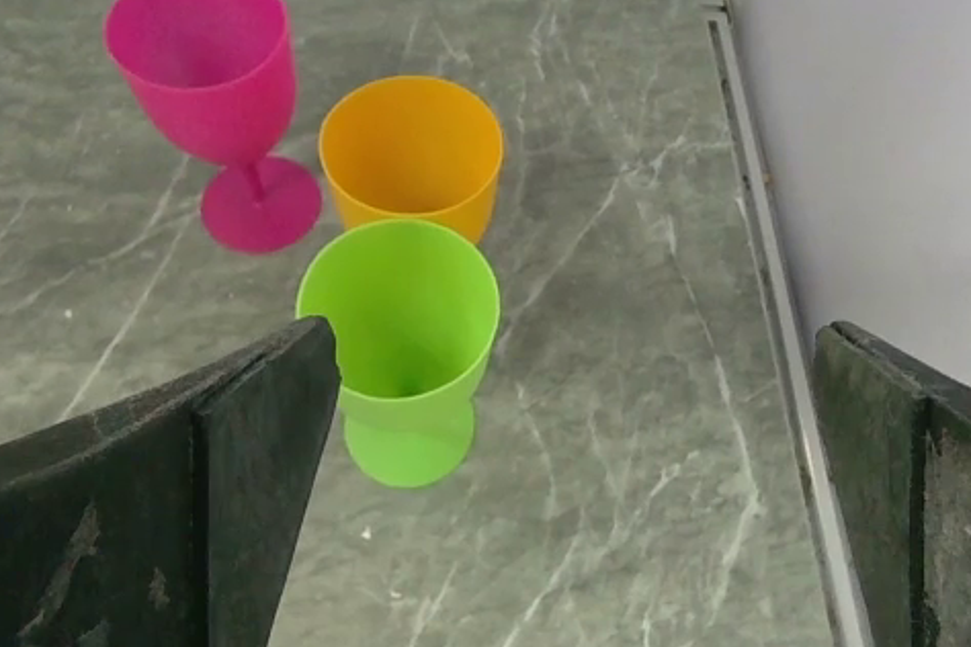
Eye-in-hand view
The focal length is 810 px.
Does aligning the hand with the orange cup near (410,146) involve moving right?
No

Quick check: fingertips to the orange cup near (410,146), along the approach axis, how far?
0.220 metres

